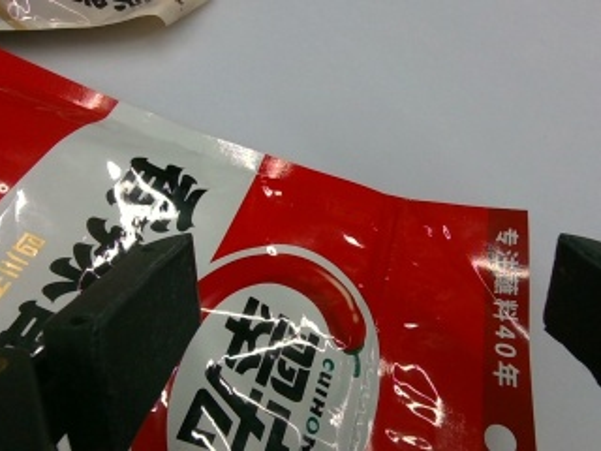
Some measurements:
> Need to know the nearer one: the red pouch at pixel column 316, row 318 or the surface at column 496, row 89.
the red pouch at pixel column 316, row 318
> I want the one farther from the camera, the surface at column 293, row 128 or the surface at column 558, row 31.
the surface at column 558, row 31
> How far does the red pouch at pixel column 316, row 318 sit from the surface at column 92, row 108?
approximately 11.2 cm
> Compared with the surface at column 536, row 286, is the surface at column 406, row 326 farther from the camera? Yes or no?
no
> Report the point-to-point distance between the surface at column 406, row 326 and the surface at column 350, row 175.
approximately 6.6 cm
> The surface at column 92, row 108 is less than 10 cm from camera, true? Yes or no?
no
